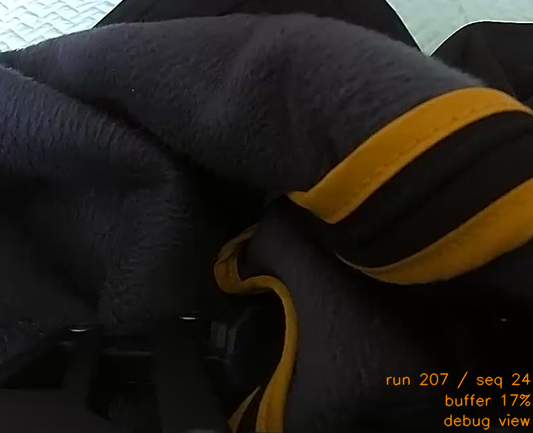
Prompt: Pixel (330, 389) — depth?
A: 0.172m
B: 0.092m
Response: B: 0.092m

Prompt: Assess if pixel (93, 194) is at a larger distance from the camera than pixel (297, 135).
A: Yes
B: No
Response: A: Yes

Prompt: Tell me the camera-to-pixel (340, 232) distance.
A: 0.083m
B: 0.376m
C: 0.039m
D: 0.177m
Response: A: 0.083m

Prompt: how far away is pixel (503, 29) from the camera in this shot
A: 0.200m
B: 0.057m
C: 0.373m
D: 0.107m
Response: C: 0.373m

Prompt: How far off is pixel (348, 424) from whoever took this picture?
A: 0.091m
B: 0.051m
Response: A: 0.091m

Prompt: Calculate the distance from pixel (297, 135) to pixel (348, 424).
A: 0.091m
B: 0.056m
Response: B: 0.056m

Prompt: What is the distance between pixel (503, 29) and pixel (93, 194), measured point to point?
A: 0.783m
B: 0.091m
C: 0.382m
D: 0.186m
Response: C: 0.382m

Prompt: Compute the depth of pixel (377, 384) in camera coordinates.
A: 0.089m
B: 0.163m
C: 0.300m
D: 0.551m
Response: A: 0.089m

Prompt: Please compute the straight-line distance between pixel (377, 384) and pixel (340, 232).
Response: 0.031m.

